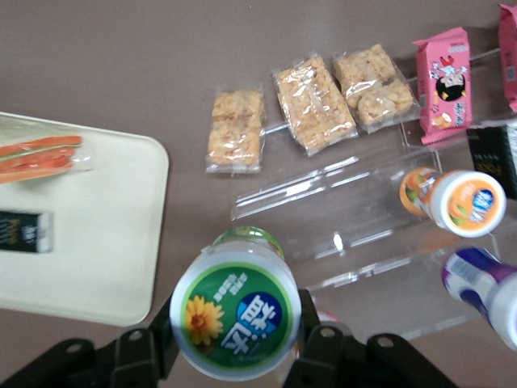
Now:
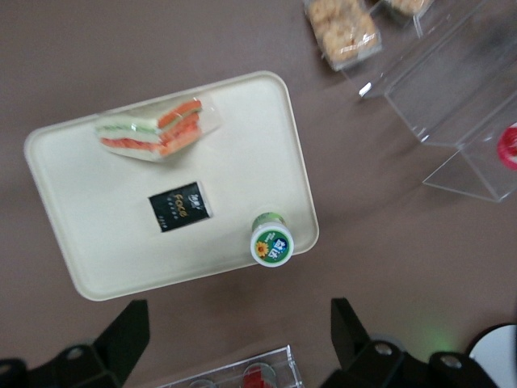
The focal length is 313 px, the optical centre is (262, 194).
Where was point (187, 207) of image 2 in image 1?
[18, 236]
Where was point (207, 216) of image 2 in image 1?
[36, 251]
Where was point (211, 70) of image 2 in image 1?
[105, 113]
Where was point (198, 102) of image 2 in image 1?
[77, 138]
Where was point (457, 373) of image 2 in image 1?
on the gripper
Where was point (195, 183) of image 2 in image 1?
[39, 215]
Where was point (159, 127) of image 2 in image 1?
out of view
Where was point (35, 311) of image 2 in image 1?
out of view
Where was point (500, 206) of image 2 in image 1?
hidden
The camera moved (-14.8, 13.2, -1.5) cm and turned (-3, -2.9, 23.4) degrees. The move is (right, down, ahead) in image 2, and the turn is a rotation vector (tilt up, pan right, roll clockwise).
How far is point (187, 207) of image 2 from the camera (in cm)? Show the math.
Same point in image 1: (18, 236)
Lens distortion: small
Corrected for the turn = (18, 236) rotated by (3, 2.9, -23.4) degrees = (76, 304)
Disparity in x = 76 - 187 = -111 px
Pixels from centre = 76 - 262 = -186 px
Depth = (focal length * move right - pixels from centre * move ahead) / disparity = (313 * (-14.8) - (-186) * (-1.5)) / (-111) = (-4632.4 - 279) / (-111) = -4911.4 / (-111) = 44.2 cm
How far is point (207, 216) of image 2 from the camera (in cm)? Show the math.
Same point in image 1: (36, 251)
Lens distortion: small
Corrected for the turn = (36, 251) rotated by (3, 2.9, -23.4) degrees = (98, 311)
Disparity in x = 98 - 207 = -109 px
Pixels from centre = 98 - 262 = -164 px
Depth = (focal length * move right - pixels from centre * move ahead) / disparity = (313 * (-14.8) - (-164) * (-1.5)) / (-109) = (-4632.4 - 246) / (-109) = -4878.4 / (-109) = 44.8 cm
